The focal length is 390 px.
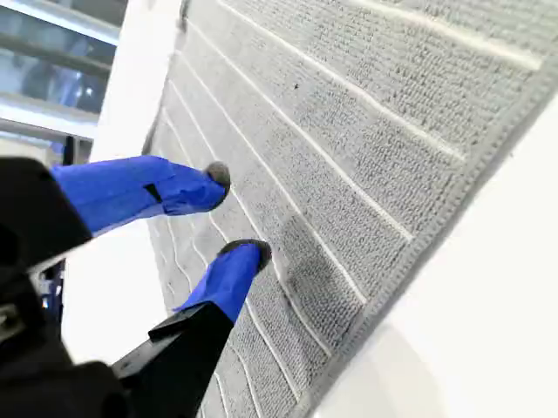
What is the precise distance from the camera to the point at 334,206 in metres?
0.144

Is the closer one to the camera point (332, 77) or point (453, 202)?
point (453, 202)

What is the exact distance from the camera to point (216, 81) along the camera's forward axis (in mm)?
258

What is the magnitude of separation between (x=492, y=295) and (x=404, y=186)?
39mm

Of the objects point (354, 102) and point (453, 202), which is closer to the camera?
point (453, 202)

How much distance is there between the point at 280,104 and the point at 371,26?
5.7 cm

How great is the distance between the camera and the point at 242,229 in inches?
7.73

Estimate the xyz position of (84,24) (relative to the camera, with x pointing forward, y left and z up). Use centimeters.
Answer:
(150.3, 75.3, 69.9)

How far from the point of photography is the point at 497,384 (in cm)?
9.0

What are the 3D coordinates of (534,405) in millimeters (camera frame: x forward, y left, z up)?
(83, -54, -42)

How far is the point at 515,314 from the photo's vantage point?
8.9 centimetres

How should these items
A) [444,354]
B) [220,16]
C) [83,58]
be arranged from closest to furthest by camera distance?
[444,354] < [220,16] < [83,58]

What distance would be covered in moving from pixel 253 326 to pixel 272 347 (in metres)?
0.017

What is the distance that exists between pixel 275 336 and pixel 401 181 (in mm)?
83

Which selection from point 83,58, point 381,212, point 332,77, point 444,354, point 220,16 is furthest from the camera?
point 83,58

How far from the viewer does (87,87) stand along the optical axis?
1.635 m

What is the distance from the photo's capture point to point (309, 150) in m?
0.162

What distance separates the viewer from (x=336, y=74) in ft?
0.510

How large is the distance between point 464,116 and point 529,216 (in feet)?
0.107

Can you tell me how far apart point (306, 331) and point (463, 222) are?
0.231 feet

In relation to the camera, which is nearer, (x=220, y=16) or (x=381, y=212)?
(x=381, y=212)

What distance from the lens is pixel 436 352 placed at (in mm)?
104

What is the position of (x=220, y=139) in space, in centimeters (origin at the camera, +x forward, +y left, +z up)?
(23.7, 3.7, 4.1)
